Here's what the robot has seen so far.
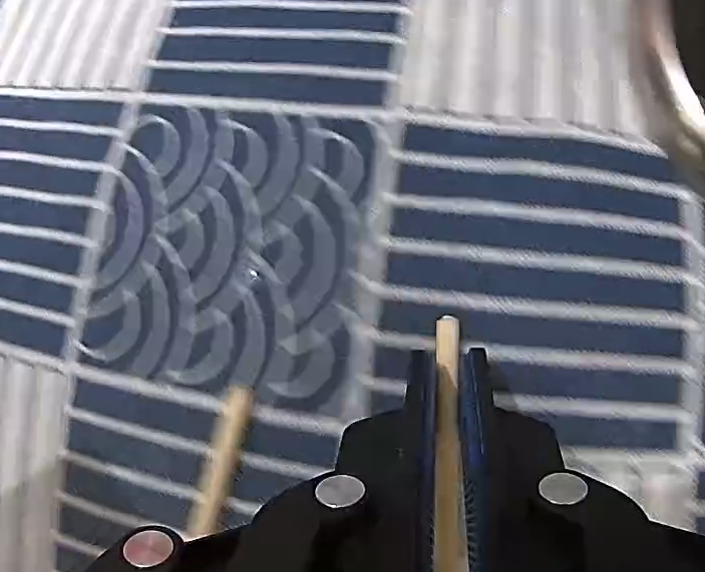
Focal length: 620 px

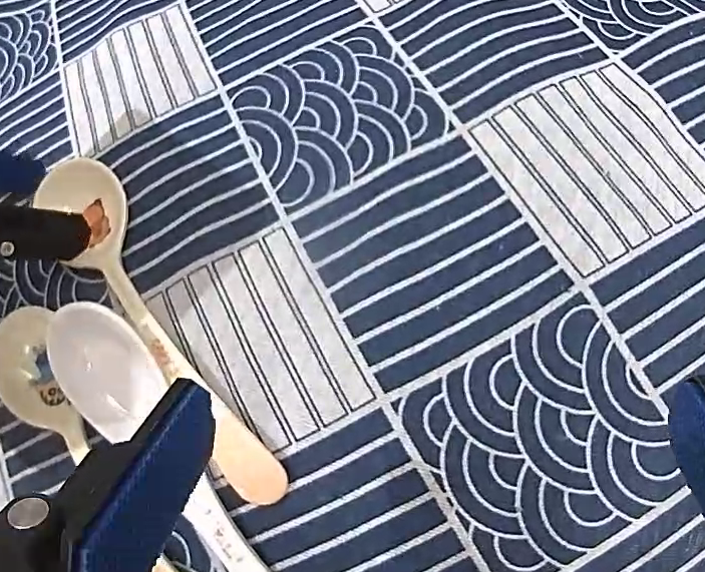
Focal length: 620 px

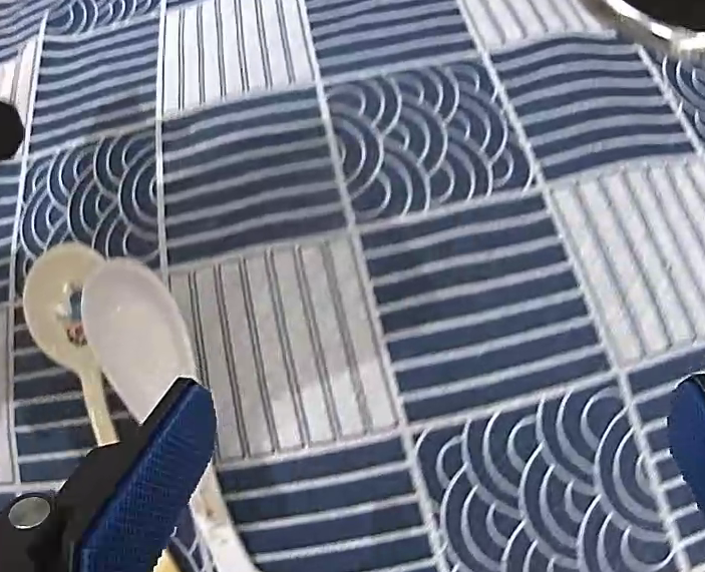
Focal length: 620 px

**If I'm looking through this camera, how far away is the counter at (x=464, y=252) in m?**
0.218

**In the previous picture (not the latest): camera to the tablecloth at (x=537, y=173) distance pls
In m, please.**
0.211

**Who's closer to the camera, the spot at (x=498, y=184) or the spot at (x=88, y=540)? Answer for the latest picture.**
spot at (x=88, y=540)

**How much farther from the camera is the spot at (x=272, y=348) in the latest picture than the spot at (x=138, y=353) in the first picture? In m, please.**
0.070

